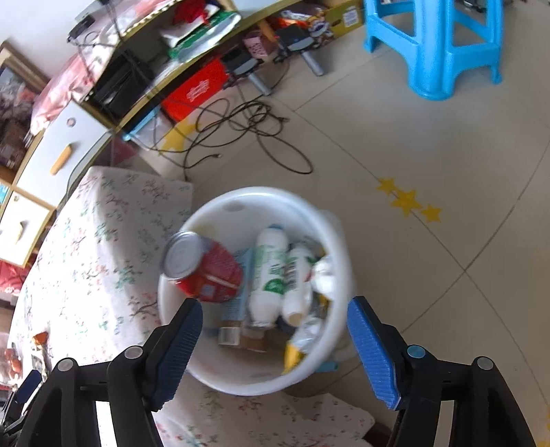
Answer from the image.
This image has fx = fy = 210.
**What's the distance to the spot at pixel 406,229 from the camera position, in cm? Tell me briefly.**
About 36.2 centimetres from the camera.

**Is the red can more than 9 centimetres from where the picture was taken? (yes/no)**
Yes.

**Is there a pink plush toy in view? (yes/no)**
No.

